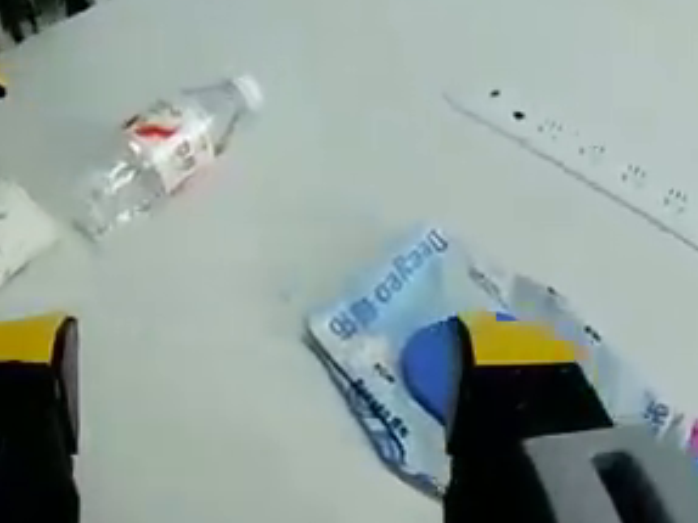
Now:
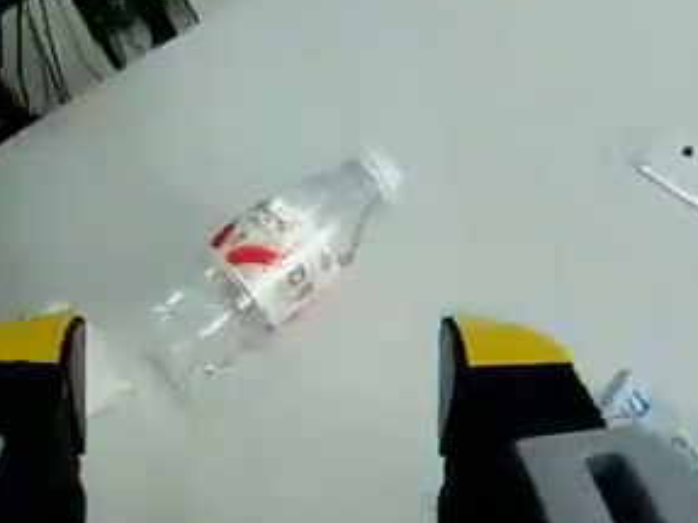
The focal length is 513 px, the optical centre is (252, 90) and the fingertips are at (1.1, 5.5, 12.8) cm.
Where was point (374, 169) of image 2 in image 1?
[242, 87]
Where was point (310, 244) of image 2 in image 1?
[194, 131]
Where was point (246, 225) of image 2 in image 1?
[148, 114]
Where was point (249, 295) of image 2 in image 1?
[148, 161]
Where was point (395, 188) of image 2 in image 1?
[259, 101]
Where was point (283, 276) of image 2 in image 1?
[173, 148]
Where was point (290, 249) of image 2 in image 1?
[179, 131]
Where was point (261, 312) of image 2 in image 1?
[157, 176]
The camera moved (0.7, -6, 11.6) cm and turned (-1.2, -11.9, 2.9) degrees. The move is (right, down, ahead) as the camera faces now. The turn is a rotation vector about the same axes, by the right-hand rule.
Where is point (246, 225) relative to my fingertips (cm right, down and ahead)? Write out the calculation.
Same point in image 1: (148, 114)
Lens distortion: small
With the camera's turn undone = (148, 114) rotated by (1.2, 11.9, -2.9) degrees = (257, 105)
Disparity in y = 105 - 225 = -120 px
Pixels from centre = 105 - 90 = 15 px
Depth = (focal length × move down - pixels from centre × move ahead) / disparity = (513 × (-6) - 15 × 11.6) / (-120) = (-3078 - 174) / (-120) = -3252 / (-120) = 27.1 cm
Right of the camera ≈ -0.3 cm
Down from the camera ≈ 7.3 cm
From the fingertips = (right, down, depth) - fingertips = (-0.3, 7.3, 27.1) - (1.1, 5.5, 12.8) = (-1.4, 1.8, 14.3) cm
Between the fingers? no
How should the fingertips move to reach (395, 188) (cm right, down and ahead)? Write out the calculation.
Same point in image 1: (259, 101)
Lens distortion: small
With the camera's turn undone = (259, 101) rotated by (1.2, 11.9, -2.9) degrees = (368, 87)
Disparity in y = 87 - 188 = -101 px
Pixels from centre = 87 - 90 = -3 px
Depth = (focal length × move down - pixels from centre × move ahead) / disparity = (513 × (-6) - (-3) × 11.6) / (-101) = (-3078 - (-34.8)) / (-101) = -3043.2 / (-101) = 30.1 cm
Right of the camera ≈ 8.7 cm
Down from the camera ≈ 6.0 cm
From the fingertips = (right, down, depth) - fingertips = (8.7, 6.0, 30.1) - (1.1, 5.5, 12.8) = (7.6, 0.5, 17.3) cm
Between the fingers? no
